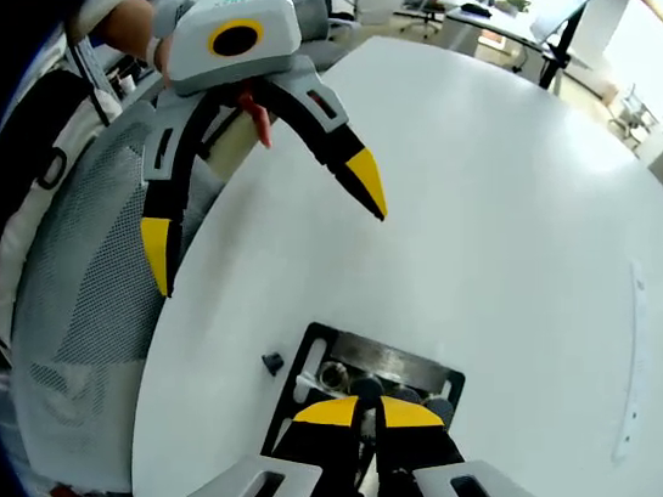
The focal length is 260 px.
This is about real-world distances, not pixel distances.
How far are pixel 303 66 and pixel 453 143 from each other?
0.769ft

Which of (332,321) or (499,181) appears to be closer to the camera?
(332,321)

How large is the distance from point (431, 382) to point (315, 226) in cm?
17.3

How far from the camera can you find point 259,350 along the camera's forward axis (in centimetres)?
20.7

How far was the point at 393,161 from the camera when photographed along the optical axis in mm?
281

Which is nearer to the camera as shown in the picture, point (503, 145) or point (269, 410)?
point (269, 410)

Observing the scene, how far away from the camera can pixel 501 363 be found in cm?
17.7

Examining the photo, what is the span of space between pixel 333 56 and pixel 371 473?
1.65 metres

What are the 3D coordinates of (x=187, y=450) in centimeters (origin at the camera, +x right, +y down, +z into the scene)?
(-15.2, 19.1, 16.8)

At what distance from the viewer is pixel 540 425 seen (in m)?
0.14

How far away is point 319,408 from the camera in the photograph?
0.08 meters

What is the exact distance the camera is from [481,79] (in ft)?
1.26

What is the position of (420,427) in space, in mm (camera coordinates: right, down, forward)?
(29, 61, 69)

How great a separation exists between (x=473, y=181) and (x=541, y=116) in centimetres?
31.6

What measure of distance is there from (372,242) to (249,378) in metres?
0.17

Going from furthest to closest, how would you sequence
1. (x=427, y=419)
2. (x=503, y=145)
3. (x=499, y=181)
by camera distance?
(x=503, y=145)
(x=499, y=181)
(x=427, y=419)

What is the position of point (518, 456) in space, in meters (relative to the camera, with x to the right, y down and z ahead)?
(0.170, 0.192, 0.132)

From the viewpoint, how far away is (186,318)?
8.87 inches

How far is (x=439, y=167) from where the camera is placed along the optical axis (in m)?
0.27

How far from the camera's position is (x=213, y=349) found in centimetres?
21.0

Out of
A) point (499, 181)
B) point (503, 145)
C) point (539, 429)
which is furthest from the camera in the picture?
point (503, 145)

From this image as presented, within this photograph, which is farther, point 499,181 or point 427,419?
point 499,181

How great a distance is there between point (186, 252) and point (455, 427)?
329 mm
